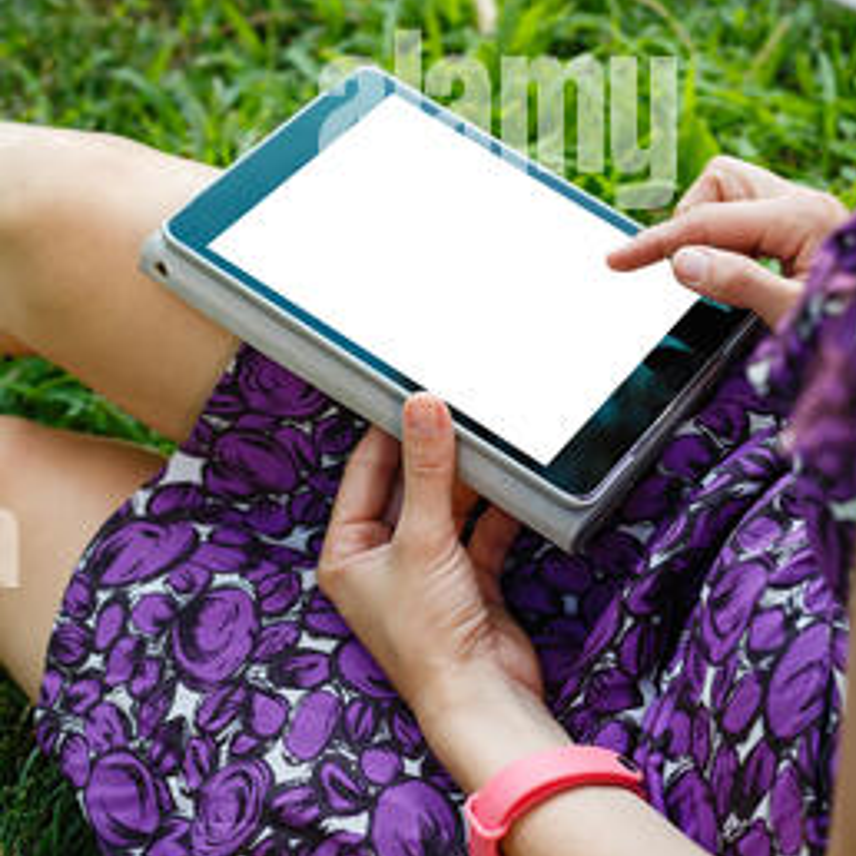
The tablet computer at pixel (449, 293) is approximately 4.4 in in width.
Measured from the camera, the tablet computer at pixel (449, 293) is 38.7 in away.
The span of the pink watch band at pixel (535, 791) from edge to edge is 0.6 in.
The scene depth at the pink watch band at pixel (535, 791) is 34.1 in.
